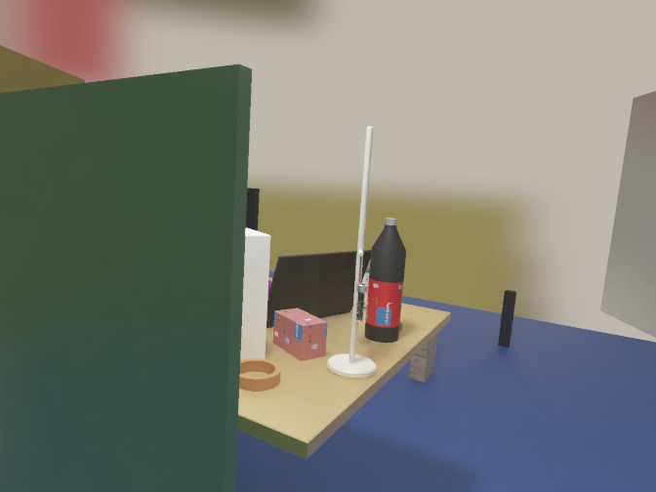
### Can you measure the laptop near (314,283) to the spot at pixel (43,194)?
roughly 28.9 in

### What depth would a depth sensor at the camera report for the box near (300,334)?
roughly 38.0 in

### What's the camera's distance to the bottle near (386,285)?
roughly 43.7 in

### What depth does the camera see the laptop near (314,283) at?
roughly 47.5 in

